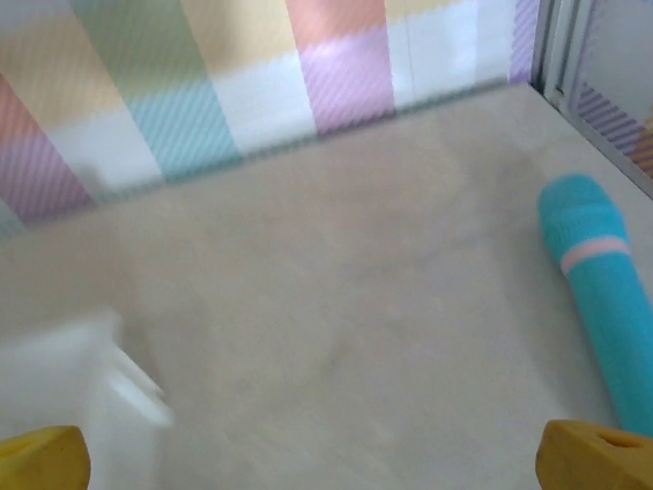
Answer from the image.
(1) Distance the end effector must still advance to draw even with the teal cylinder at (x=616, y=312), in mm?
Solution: 146 millimeters.
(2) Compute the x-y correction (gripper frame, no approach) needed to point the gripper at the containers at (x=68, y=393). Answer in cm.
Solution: To line the gripper up with the containers at (x=68, y=393) in its own frame, it should move 15.6 centimeters to the left and 12.5 centimeters down.
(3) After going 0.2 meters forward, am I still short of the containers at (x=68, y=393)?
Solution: No.
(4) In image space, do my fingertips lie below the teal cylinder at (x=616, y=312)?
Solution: Yes.
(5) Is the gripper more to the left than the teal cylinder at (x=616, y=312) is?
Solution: Yes.
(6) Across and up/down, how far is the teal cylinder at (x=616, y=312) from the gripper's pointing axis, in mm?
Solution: Go 169 millimeters to the right and 54 millimeters down.
